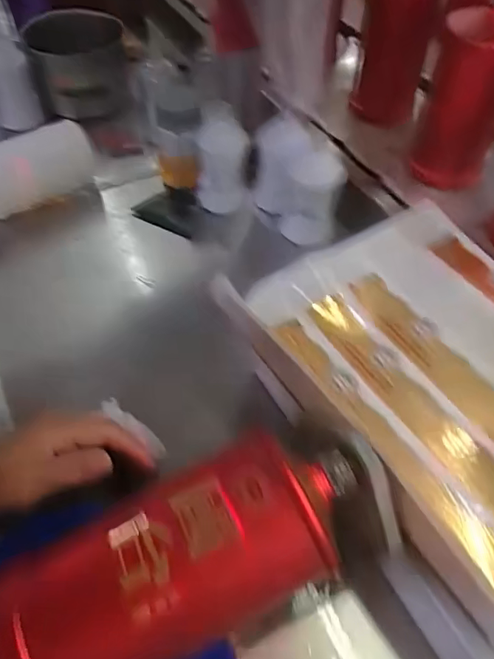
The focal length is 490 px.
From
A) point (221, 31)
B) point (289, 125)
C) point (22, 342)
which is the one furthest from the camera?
point (221, 31)

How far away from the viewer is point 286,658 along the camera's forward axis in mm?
320

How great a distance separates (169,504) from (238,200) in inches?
16.68

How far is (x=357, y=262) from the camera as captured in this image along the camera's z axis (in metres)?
0.458

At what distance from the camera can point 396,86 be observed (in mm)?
850

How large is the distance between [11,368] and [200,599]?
446mm

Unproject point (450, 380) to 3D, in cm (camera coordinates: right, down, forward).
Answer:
(16.7, 4.2, 41.0)

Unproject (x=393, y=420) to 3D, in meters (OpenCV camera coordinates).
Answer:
(0.111, 0.069, 0.378)

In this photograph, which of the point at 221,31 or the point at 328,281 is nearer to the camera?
the point at 328,281

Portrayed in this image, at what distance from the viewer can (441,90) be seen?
53.2 cm

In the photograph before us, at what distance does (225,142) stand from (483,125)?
1.013 feet

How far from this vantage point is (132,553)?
0.790ft

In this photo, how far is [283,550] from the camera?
24.7 centimetres

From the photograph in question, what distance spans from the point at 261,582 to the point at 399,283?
0.962ft

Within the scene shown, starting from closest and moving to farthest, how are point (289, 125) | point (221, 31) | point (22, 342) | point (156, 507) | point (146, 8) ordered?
1. point (156, 507)
2. point (289, 125)
3. point (22, 342)
4. point (221, 31)
5. point (146, 8)

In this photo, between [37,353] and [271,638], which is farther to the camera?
[37,353]

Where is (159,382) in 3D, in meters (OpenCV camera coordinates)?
(-0.110, 0.066, 0.616)

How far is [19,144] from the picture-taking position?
0.625 meters

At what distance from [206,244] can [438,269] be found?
0.841 feet

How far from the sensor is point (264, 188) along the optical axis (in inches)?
22.20

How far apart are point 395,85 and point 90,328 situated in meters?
0.660

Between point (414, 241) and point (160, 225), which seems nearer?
point (414, 241)

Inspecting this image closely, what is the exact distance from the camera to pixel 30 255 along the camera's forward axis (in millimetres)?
552
